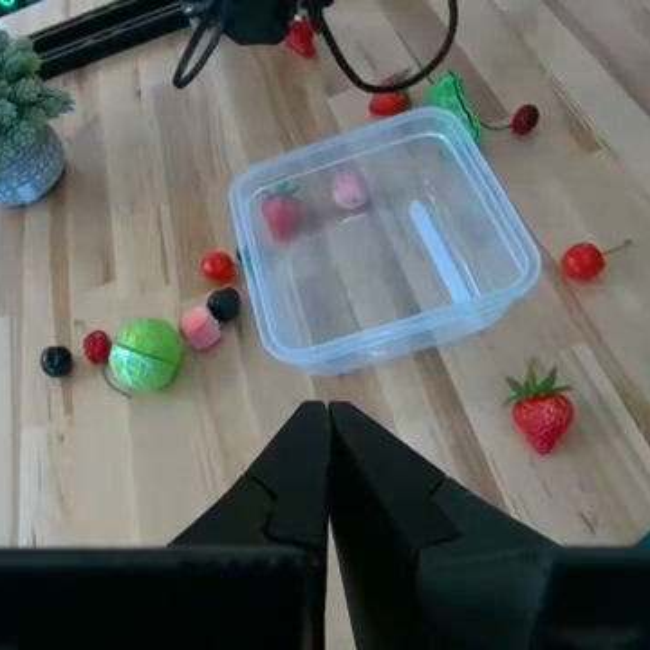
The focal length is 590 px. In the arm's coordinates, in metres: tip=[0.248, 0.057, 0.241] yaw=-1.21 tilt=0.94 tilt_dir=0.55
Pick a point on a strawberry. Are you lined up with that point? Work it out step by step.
Strawberry: at (540, 407)
Spot straight below the gripper: (420, 606)
Error right in the image ≈ 0.080 m
Error up in the image ≈ 0.097 m
Image right, in the arm's axes = (cos(yaw), sin(yaw)) = (cos(-1.21), sin(-1.21)) = (0.353, -0.936)
Image up, in the arm's axes = (-sin(yaw), cos(yaw)) = (0.936, 0.353)
Move = error right * image right + error up * image up = 0.080 * (0.353, -0.936) + 0.097 * (0.936, 0.353) = (0.119, -0.041) m
New position = tip + move = (0.248, 0.057) + (0.119, -0.041) = (0.367, 0.016) m
Length of the move = sqrt(0.119^2 + (-0.041)^2) = 0.126 m
Lined up (within 0.02 m)? 0.126 >= 0.02, so no
